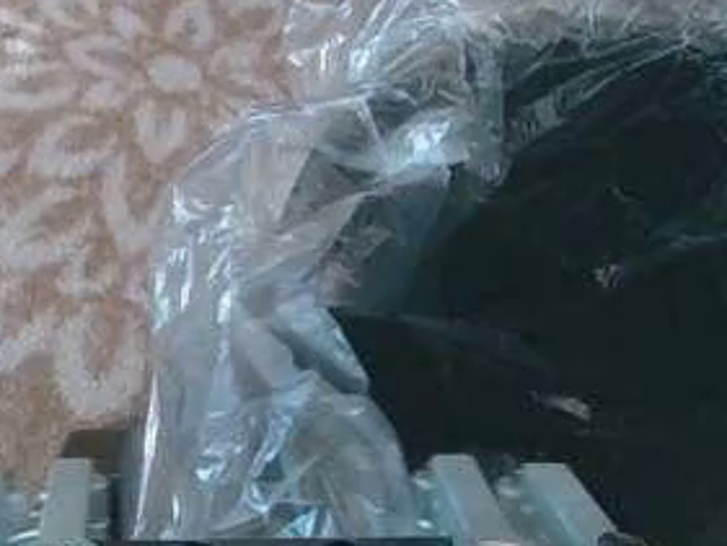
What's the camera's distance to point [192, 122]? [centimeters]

Point [192, 122] sits about 54.2 cm away.

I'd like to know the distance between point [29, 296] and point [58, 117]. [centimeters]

roughly 11.2 cm

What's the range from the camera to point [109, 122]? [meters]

Roughly 0.523 m from the viewpoint.

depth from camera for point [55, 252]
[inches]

Approximately 18.3 in.

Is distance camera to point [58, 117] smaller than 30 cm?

No.

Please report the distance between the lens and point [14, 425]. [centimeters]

Roughly 41.0 cm.

